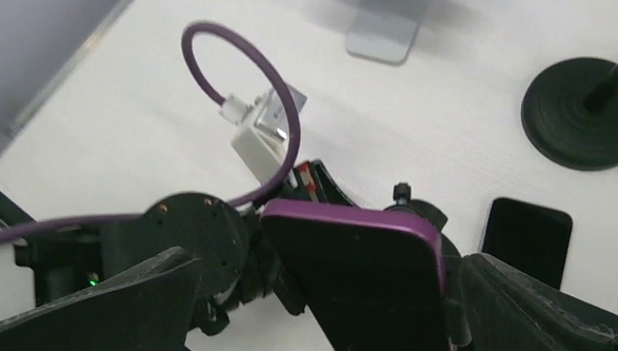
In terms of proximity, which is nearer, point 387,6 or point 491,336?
point 491,336

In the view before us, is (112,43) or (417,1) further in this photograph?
(112,43)

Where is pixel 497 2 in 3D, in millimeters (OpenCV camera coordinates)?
(197, -180, 469)

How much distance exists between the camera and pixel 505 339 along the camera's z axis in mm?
105

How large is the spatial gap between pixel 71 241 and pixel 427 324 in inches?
7.89

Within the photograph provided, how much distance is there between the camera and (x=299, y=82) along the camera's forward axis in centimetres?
48.6

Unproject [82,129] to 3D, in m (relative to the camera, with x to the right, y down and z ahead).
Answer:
(-0.251, -0.051, 0.524)

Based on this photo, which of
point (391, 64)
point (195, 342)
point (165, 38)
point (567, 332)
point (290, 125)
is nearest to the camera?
point (567, 332)

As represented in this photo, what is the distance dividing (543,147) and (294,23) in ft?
0.95

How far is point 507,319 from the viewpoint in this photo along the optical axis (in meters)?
0.10

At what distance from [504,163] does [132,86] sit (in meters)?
0.41

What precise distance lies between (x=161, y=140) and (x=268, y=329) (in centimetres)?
23.2

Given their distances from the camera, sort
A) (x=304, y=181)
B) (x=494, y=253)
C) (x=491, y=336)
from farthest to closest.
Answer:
(x=494, y=253) → (x=304, y=181) → (x=491, y=336)

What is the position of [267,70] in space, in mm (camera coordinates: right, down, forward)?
(-24, -63, 278)

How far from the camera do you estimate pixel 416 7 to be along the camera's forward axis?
48.1 centimetres

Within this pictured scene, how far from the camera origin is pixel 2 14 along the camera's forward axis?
0.53 m

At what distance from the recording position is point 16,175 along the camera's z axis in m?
0.52

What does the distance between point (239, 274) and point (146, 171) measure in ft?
0.98

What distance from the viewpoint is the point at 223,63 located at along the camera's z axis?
1.682ft

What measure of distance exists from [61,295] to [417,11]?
414 mm

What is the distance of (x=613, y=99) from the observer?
39.2cm

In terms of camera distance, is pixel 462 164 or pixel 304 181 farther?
pixel 462 164

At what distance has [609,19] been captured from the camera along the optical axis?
0.44 m
